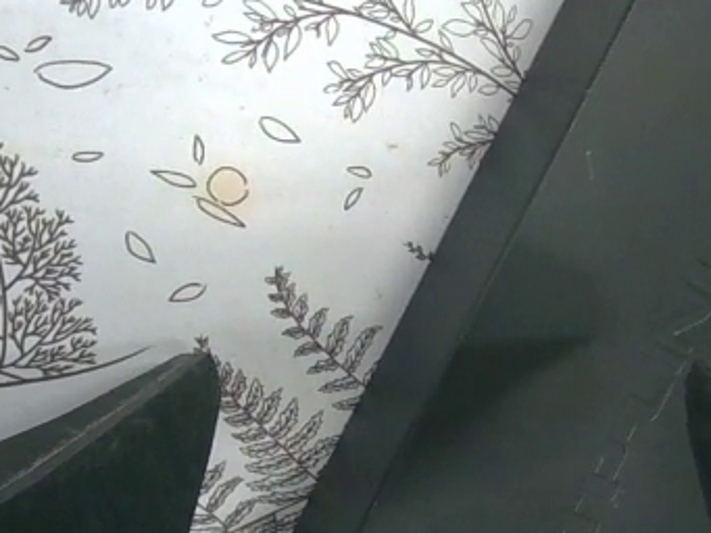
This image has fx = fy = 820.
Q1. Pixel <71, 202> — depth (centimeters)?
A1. 14.9

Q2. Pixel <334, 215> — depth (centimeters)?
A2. 16.5

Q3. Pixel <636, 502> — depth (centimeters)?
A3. 17.7

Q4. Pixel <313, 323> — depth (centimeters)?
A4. 16.9

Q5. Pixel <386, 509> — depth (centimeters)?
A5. 15.6

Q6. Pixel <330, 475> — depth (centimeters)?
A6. 17.3

